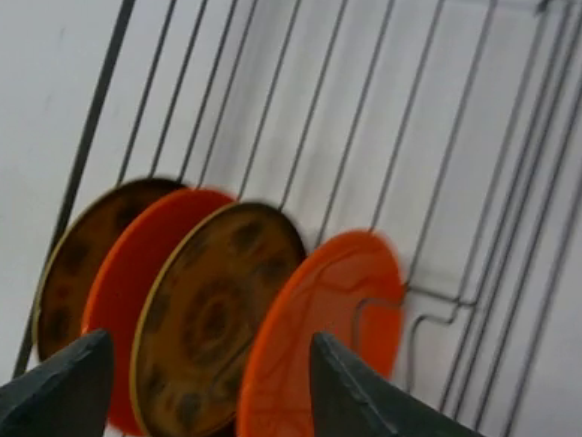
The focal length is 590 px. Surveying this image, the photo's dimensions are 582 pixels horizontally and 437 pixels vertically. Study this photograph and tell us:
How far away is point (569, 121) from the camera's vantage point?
375 mm

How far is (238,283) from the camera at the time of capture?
337mm

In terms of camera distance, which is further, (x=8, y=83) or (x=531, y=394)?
(x=8, y=83)

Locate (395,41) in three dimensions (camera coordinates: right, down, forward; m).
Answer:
(0.068, -0.116, 0.406)

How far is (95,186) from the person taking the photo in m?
0.443

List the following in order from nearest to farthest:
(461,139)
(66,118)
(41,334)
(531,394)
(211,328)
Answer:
1. (41,334)
2. (211,328)
3. (531,394)
4. (461,139)
5. (66,118)

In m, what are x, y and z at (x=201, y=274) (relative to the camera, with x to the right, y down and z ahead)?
(-0.048, 0.030, 0.308)

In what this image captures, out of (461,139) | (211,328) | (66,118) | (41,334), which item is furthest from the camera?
(66,118)

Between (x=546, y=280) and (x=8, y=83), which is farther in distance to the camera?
(x=8, y=83)

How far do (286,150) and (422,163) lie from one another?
9.0cm

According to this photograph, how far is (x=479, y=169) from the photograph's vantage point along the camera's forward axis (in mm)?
381

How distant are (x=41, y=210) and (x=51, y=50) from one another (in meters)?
0.131

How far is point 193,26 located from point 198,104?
6.0 cm

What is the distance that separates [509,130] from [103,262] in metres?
0.257

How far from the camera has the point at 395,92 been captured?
40.0 cm

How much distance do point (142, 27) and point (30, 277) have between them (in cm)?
21.3

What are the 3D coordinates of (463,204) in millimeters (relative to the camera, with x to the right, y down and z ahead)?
(106, -8, 380)

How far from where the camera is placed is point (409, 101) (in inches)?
15.55

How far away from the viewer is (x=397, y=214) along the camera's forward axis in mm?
388

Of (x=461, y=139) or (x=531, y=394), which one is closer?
(x=531, y=394)

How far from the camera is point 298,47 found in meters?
0.420

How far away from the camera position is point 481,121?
385 millimetres

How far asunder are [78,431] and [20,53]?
0.448 metres
